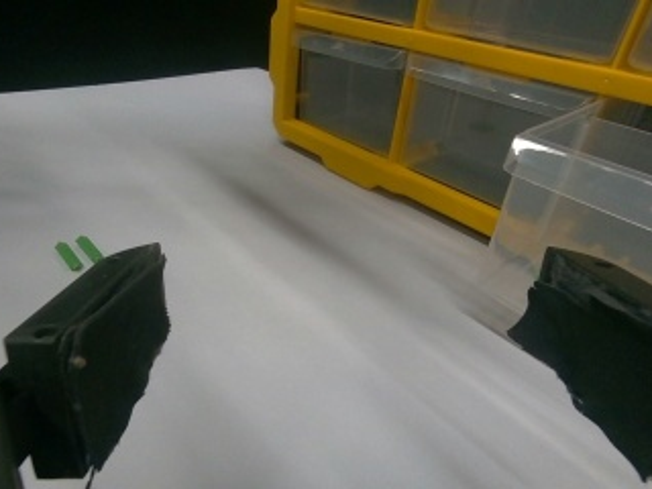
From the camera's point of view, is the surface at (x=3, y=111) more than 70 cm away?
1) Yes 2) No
2)
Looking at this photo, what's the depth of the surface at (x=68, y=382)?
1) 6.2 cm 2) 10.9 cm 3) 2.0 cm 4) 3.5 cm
1)
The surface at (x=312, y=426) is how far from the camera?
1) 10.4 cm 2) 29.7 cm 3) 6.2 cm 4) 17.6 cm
4)
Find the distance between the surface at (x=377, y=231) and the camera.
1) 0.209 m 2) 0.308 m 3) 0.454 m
2)
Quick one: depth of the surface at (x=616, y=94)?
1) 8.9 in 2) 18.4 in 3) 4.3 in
1)
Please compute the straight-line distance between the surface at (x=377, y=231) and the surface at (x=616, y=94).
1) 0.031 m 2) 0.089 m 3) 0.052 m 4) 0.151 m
4)
